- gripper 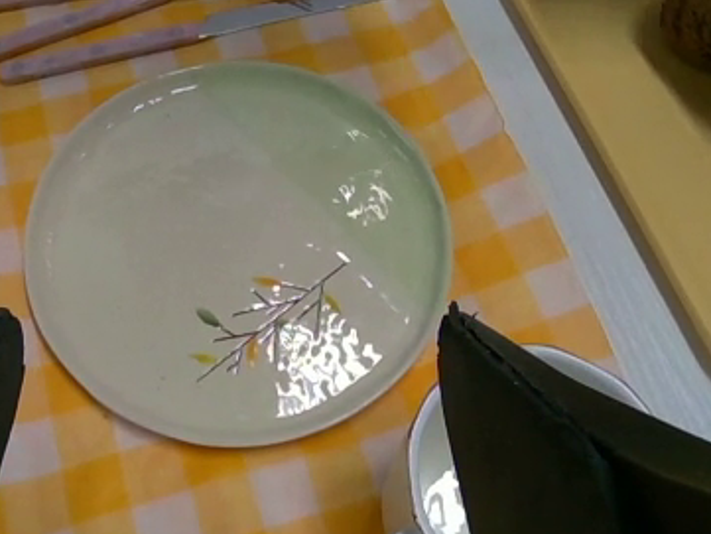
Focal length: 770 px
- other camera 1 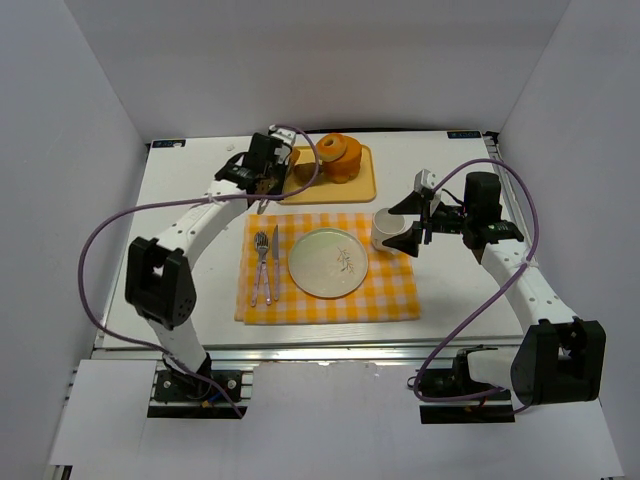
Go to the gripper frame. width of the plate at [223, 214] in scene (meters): 0.210
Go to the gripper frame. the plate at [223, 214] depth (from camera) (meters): 0.396
